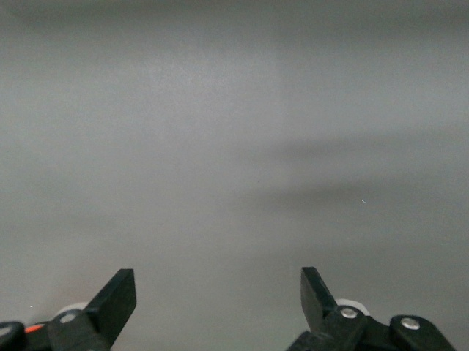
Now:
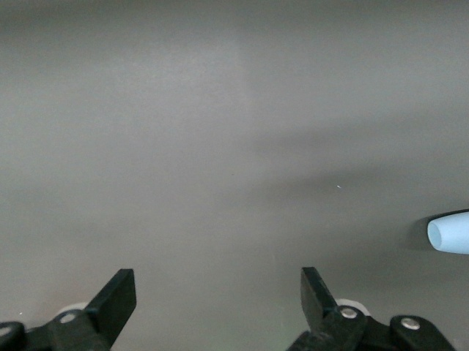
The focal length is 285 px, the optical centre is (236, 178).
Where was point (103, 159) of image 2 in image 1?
[131, 158]
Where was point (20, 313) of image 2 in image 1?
[31, 306]
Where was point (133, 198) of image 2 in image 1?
[157, 199]
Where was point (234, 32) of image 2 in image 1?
[274, 42]
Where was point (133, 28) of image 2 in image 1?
[173, 30]
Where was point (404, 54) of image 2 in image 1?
[439, 74]
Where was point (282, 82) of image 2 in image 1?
[316, 94]
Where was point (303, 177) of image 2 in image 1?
[328, 188]
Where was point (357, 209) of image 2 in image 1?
[380, 224]
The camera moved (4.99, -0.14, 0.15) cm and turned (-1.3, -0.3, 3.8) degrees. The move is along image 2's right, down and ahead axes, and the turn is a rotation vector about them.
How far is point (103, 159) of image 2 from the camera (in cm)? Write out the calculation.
In image 1: (131, 158)
Lens distortion: small
Corrected for the turn = (131, 158) rotated by (1.3, 0.3, -3.8) degrees = (131, 158)
Parallax in x = 131 − 103 = 28 px
Pixels from centre = 131 − 236 = -105 px
Depth = (focal length × move right − pixels from centre × move ahead) / parallax = (285 × 4.99 − (-105) × 0.15) / 28 = (1422.15 − (-15.75)) / 28 = 1437.9 / 28 = 51.4 cm
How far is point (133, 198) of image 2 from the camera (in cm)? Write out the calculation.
In image 1: (157, 199)
Lens distortion: small
Corrected for the turn = (157, 199) rotated by (1.3, 0.3, -3.8) degrees = (160, 198)
Parallax in x = 160 − 133 = 27 px
Pixels from centre = 160 − 236 = -76 px
Depth = (focal length × move right − pixels from centre × move ahead) / parallax = (285 × 4.99 − (-76) × 0.15) / 27 = (1422.15 − (-11.4)) / 27 = 1433.55 / 27 = 53.1 cm
